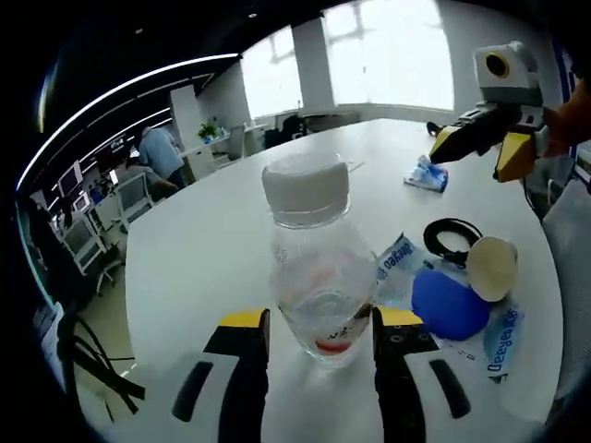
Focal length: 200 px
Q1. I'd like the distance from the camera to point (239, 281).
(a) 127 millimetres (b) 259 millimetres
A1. (b)

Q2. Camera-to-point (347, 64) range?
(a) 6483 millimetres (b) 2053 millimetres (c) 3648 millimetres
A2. (b)

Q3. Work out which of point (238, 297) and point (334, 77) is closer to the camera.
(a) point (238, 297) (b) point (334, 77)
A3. (a)

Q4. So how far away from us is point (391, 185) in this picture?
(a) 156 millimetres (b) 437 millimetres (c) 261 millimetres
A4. (b)

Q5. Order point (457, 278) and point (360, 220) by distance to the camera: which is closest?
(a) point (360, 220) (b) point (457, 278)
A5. (b)

